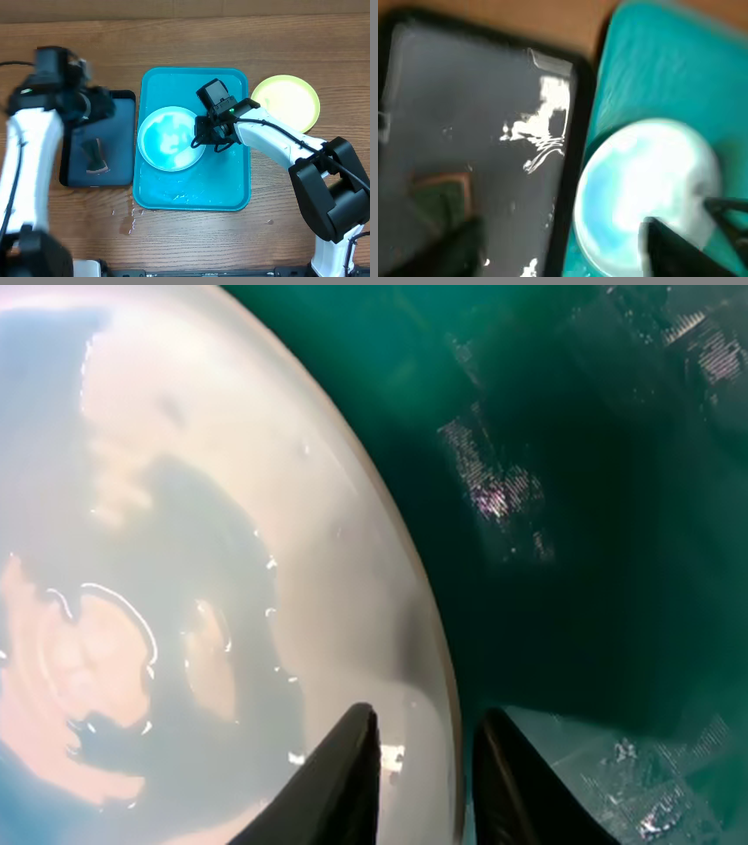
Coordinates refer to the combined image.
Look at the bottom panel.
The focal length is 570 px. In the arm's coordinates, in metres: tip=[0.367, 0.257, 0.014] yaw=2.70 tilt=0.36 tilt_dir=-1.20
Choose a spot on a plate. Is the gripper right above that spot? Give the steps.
Plate: at (98, 532)
Where the gripper would land: (438, 705)
Error right in the image ~ -0.079 m
Error up in the image ~ 0.028 m
Image right, in the arm's axes = (cos(yaw), sin(yaw)) = (cos(2.70), sin(2.70)) = (-0.904, 0.427)
Image up, in the arm's axes = (-sin(yaw), cos(yaw)) = (-0.427, -0.904)
Move = error right * image right + error up * image up = -0.079 * (-0.904, 0.427) + 0.028 * (-0.427, -0.904) = (0.059, -0.059) m
Goal = tip + move = (0.367, 0.257) + (0.059, -0.059) = (0.426, 0.198) m
Distance to move = sqrt(0.059**2 + (-0.059)**2) = 0.083 m
Lined up (within 0.02 m)? 0.083 >= 0.02, so no
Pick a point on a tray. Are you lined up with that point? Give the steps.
Tray: at (708, 479)
Where the gripper would land: (438, 705)
Error right in the image ~ 0.044 m
Error up in the image ~ 0.043 m
Image right, in the arm's axes = (cos(yaw), sin(yaw)) = (cos(2.70), sin(2.70)) = (-0.904, 0.427)
Image up, in the arm's axes = (-sin(yaw), cos(yaw)) = (-0.427, -0.904)
Move = error right * image right + error up * image up = 0.044 * (-0.904, 0.427) + 0.043 * (-0.427, -0.904) = (-0.058, -0.020) m
Goal = tip + move = (0.367, 0.257) + (-0.058, -0.020) = (0.309, 0.237) m
Distance to move = sqrt((-0.058)**2 + (-0.020)**2) = 0.061 m
Lined up (within 0.02 m)? 0.061 >= 0.02, so no
